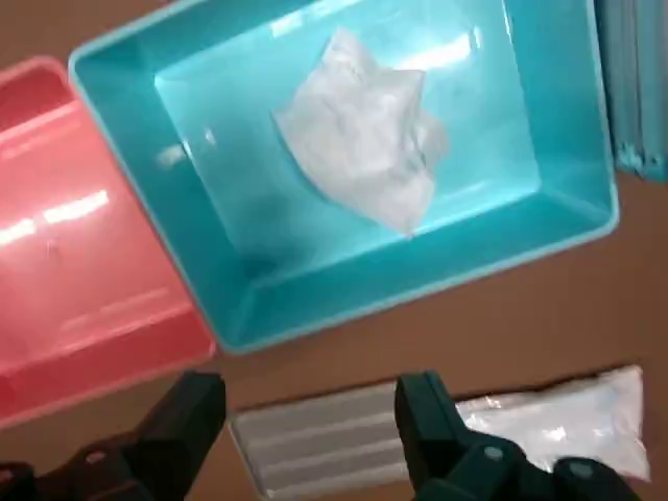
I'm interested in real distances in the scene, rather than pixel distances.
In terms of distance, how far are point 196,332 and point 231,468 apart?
244mm

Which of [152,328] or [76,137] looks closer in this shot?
[76,137]

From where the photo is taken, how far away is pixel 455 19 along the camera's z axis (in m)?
0.330

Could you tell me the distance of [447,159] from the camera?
37.1 centimetres

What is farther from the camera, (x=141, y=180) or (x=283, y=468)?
(x=283, y=468)

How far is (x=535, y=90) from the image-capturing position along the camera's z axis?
1.080 ft

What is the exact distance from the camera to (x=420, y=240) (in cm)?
38.7

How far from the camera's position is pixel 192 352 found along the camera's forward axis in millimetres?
343

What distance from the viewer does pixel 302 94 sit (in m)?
0.339

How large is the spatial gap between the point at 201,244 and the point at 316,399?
9.24 inches

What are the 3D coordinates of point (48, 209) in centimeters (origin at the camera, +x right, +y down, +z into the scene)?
(-28.1, -4.4, 39.0)

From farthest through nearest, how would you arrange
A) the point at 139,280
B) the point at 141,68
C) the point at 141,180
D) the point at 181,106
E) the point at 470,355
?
the point at 470,355 → the point at 139,280 → the point at 181,106 → the point at 141,68 → the point at 141,180

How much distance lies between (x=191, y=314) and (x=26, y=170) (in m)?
0.203

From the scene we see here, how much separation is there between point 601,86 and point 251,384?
1.404ft

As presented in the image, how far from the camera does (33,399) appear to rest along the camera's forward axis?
0.375m

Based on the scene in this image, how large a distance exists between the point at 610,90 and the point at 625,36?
3.4cm

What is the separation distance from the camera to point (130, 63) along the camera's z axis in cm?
30.1

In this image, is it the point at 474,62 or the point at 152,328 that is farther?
the point at 152,328

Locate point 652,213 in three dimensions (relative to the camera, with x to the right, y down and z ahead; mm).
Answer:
(309, -41, 392)

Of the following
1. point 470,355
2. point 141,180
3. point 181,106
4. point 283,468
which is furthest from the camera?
point 283,468

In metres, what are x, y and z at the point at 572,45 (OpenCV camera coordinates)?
(0.157, -0.140, 0.267)

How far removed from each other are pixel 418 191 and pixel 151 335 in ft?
0.977

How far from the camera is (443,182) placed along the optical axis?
1.244 feet
